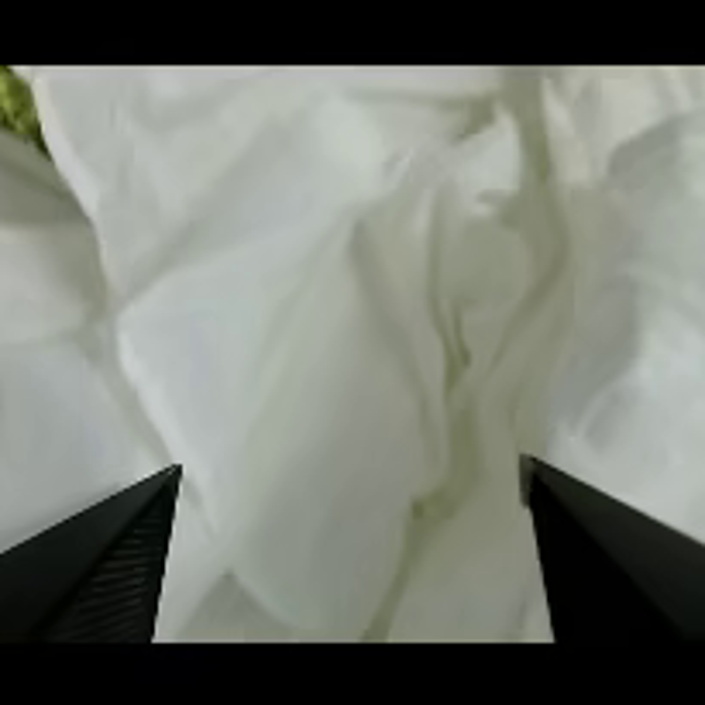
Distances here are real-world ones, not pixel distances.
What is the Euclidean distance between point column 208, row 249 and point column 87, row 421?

About 7.5cm.

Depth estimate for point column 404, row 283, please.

About 32.9cm.

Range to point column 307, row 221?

About 31.1cm.

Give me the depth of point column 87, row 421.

About 29.0cm.

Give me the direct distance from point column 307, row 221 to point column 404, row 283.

About 4.7cm.

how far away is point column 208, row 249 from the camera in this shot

About 29.5cm.

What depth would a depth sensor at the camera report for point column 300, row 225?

About 31.0cm.

